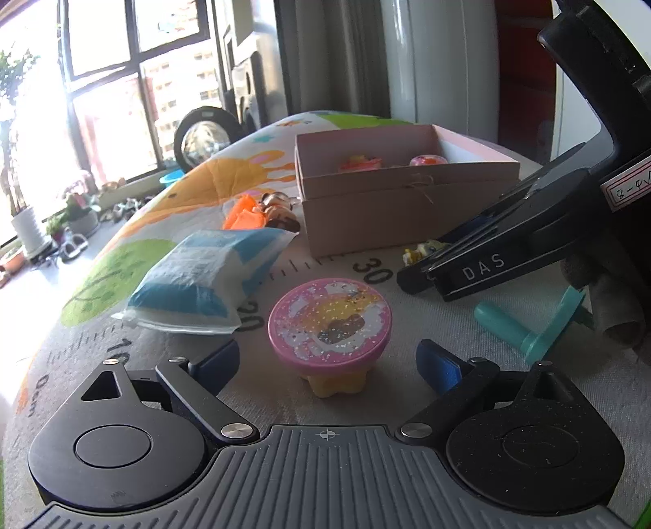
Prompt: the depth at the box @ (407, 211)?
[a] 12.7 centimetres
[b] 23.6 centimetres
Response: [b] 23.6 centimetres

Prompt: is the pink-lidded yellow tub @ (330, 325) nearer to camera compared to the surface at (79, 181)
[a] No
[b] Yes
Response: [b] Yes

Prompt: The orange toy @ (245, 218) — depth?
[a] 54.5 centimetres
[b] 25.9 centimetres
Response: [b] 25.9 centimetres

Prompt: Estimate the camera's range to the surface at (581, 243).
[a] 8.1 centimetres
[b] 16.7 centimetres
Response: [a] 8.1 centimetres

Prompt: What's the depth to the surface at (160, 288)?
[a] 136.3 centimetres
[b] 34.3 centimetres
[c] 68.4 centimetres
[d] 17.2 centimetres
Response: [d] 17.2 centimetres

